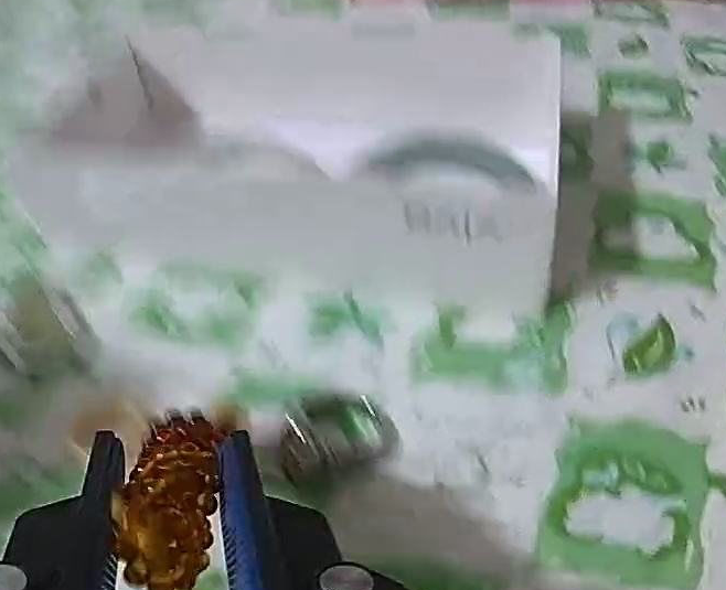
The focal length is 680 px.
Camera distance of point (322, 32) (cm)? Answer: It's roughly 24.9 cm from the lens.
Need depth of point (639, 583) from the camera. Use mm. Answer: 135 mm.
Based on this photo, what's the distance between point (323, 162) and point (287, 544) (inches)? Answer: roughly 7.6 in
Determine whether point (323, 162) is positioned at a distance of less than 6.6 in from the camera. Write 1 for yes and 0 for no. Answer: 0
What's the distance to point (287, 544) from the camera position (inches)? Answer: 3.4 in or so.
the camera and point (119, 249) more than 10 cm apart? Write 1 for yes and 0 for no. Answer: 1
